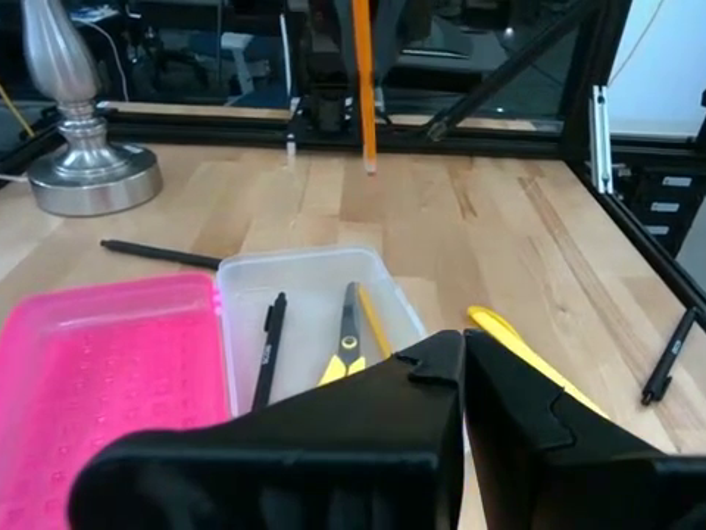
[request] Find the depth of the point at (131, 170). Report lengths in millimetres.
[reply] 563 millimeters
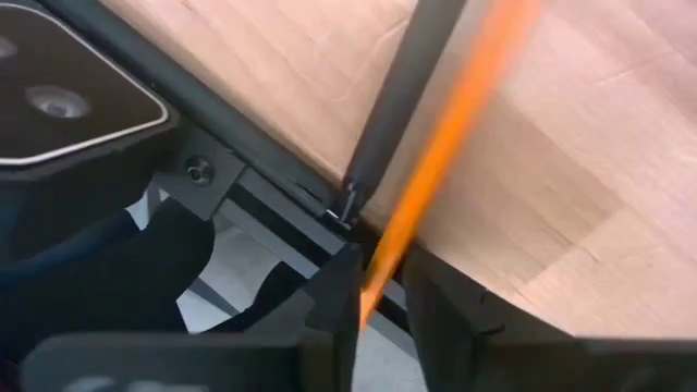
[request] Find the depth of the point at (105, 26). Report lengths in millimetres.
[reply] 85 millimeters
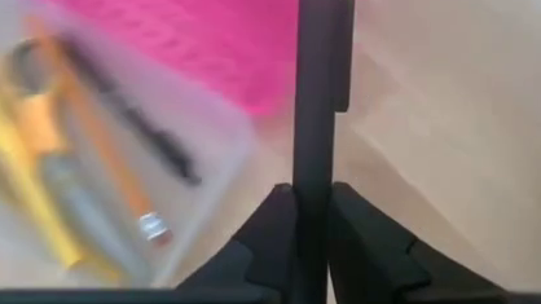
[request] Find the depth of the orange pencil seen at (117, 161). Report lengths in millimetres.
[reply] 265 millimeters
